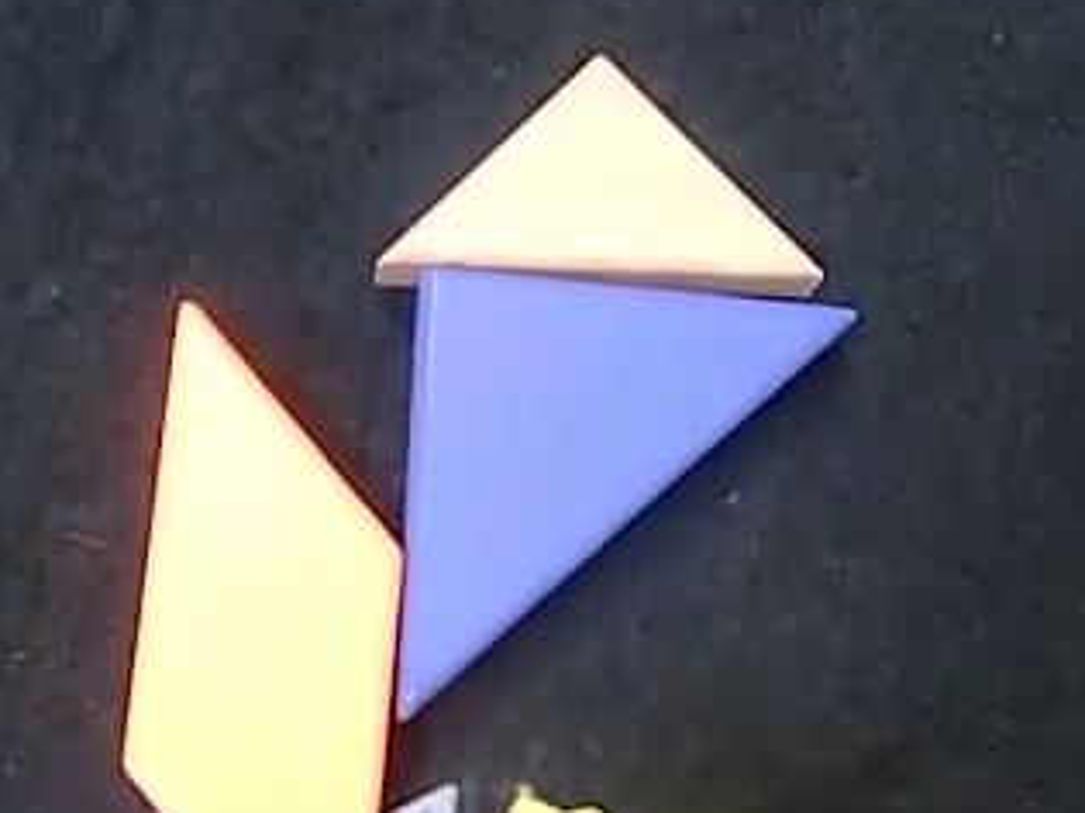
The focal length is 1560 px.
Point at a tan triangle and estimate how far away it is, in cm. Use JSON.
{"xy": [604, 194], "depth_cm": 16.9}
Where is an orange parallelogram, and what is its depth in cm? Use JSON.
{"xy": [266, 618], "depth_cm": 15.8}
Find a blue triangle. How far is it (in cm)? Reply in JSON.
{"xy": [552, 442], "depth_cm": 16.4}
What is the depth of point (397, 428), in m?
0.17
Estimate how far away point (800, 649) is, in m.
0.17
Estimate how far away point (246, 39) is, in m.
0.17
